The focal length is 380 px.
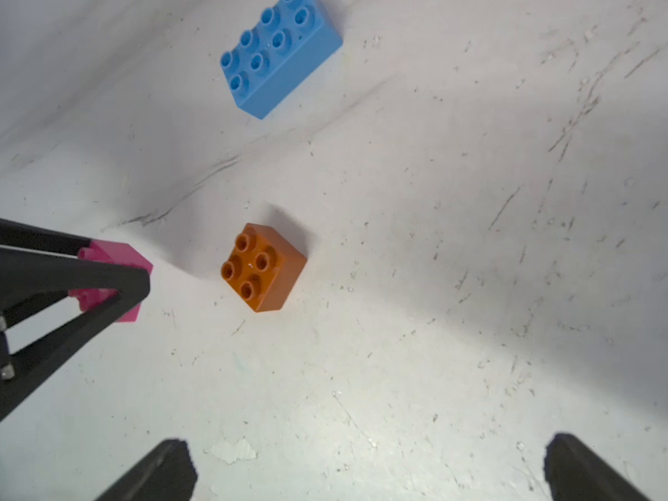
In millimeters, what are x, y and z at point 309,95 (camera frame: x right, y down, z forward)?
(-13, -81, 212)

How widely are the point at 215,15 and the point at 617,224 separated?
26.0 centimetres

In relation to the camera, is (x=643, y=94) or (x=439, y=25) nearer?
(x=643, y=94)

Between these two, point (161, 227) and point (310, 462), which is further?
point (161, 227)

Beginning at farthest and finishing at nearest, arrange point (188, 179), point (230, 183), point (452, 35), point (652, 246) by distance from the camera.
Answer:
1. point (188, 179)
2. point (230, 183)
3. point (452, 35)
4. point (652, 246)

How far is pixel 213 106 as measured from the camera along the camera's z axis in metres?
0.25

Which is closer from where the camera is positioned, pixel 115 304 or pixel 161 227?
pixel 115 304

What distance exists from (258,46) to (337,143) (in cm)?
6.6

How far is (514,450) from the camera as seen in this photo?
0.488 feet

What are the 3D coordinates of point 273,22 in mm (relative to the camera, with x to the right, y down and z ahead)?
(-30, -110, 198)

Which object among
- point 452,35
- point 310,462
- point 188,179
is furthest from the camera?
point 188,179

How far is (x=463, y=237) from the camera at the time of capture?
16.4 cm

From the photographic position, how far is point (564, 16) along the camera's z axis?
148mm

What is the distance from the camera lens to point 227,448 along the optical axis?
0.742 feet

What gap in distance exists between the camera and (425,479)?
0.546ft

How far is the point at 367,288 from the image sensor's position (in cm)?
18.7

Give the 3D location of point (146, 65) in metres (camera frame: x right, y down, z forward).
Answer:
(-0.138, -0.128, 0.292)

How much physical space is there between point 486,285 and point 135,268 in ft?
0.56

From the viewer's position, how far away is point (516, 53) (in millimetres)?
157

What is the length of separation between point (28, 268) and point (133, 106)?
177 millimetres

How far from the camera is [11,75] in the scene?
0.41m

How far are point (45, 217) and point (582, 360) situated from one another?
409mm

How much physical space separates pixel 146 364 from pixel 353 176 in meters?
0.19
